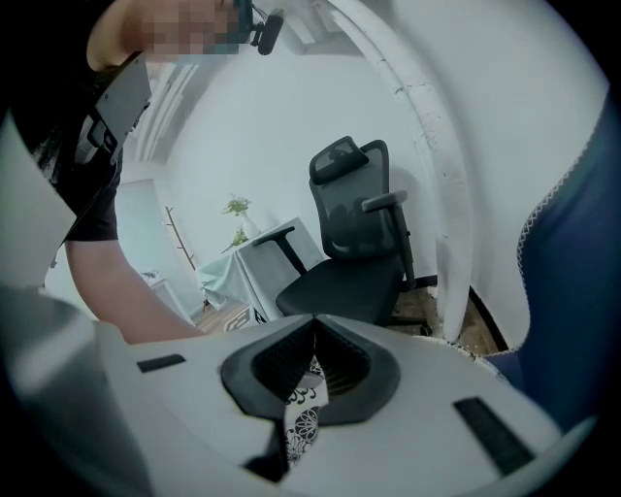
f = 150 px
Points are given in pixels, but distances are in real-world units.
From the point at <294, 190> to the point at <257, 308> it is 84.4 cm.
Measured point to point, the point at <235, 226> and the point at <308, 150> are 108.6 cm apart.
Between the point at <294, 190> and the point at <233, 186>, the one lying at greater depth is the point at <233, 186>.
Of the two, the point at <308, 150> and the point at <386, 221>, the one nearest the camera is the point at <386, 221>.
The picture puts the point at <321, 223> at a depth of 92.1 cm.
The estimated depth of the point at <235, 226> from the camera is 148.2 cm.
